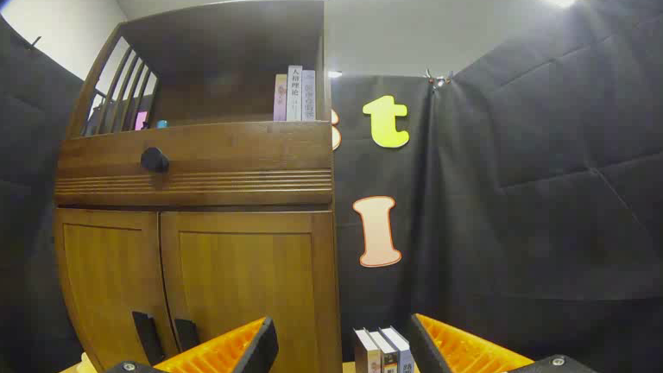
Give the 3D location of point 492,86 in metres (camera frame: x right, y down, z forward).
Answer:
(0.571, -0.413, 0.813)

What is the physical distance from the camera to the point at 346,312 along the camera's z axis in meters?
0.97

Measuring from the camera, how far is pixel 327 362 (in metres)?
0.36

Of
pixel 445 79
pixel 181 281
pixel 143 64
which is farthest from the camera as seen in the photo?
pixel 445 79

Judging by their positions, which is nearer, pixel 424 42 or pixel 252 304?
pixel 252 304

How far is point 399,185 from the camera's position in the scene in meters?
1.14

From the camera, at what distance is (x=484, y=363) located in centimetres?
7.3

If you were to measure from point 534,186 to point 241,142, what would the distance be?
725 millimetres

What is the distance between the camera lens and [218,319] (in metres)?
0.36

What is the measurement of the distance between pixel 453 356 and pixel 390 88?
137.3cm

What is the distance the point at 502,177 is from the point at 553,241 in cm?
28.9

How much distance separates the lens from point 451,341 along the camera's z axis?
0.327ft

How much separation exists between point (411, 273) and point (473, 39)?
4.421ft

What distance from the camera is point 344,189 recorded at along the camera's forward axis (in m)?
1.11

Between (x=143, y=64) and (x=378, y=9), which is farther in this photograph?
(x=378, y=9)

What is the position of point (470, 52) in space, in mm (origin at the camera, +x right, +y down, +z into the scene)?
(704, -793, 1138)

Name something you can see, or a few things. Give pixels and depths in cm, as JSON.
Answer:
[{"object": "cabinet", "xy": [204, 249], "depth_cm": 37.2}]

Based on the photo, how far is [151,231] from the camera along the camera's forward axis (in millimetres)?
365
